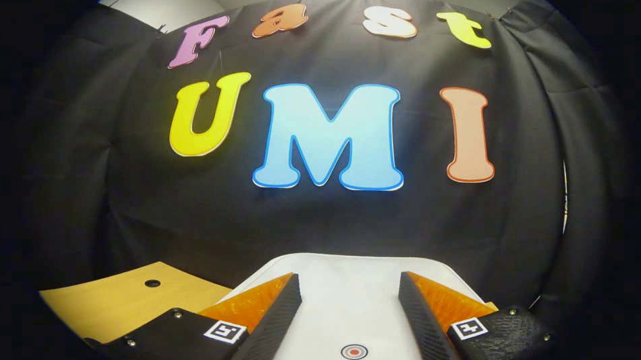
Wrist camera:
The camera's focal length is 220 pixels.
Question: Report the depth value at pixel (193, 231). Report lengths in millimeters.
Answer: 568 millimeters from the camera.

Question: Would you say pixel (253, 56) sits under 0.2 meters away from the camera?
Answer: Nope

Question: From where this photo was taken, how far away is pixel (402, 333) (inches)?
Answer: Maybe 3.9 inches.

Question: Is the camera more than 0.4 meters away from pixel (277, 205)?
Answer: Yep

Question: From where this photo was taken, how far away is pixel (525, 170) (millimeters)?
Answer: I'd estimate 390 millimeters.

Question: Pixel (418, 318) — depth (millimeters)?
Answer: Estimated at 91 millimeters.

